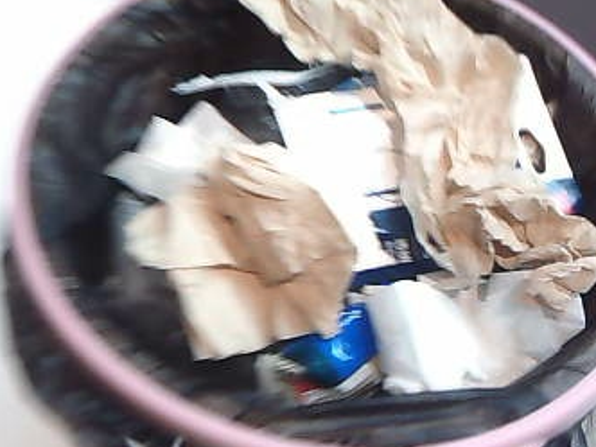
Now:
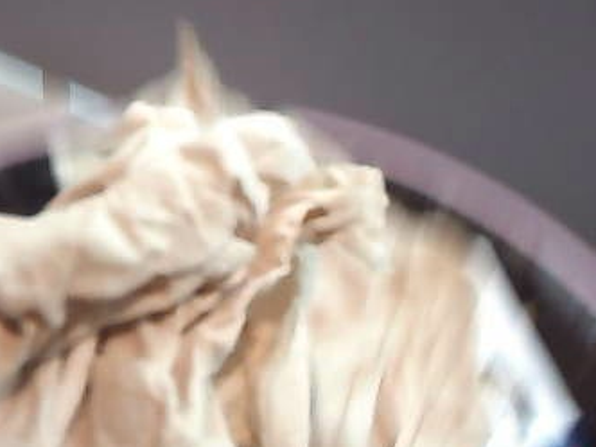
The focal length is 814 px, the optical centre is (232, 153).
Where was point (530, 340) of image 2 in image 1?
[547, 124]
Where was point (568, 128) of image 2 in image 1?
out of view
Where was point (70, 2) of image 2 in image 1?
out of view
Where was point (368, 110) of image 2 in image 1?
out of view
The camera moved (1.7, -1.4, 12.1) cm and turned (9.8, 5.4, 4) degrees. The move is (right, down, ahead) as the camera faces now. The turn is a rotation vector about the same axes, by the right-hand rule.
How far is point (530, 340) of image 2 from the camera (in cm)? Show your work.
Same point in image 1: (547, 124)
Lens distortion: small
With the camera's turn undone = (547, 124) rotated by (-9.8, -5.4, -4) degrees = (465, 244)
Disparity in y = 244 - 340 = -96 px
Pixels from centre = 244 - 153 = 91 px
Depth = (focal length * move down - pixels from centre * move ahead) / disparity = (814 * (-1.4) - 91 * 12.1) / (-96) = (-1139.6 - 1101.1) / (-96) = -2240.7 / (-96) = 23.3 cm
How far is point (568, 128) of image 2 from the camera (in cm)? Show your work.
Same point in image 1: out of view, so can't triangulate
Estimated depth ~ 47.6 cm
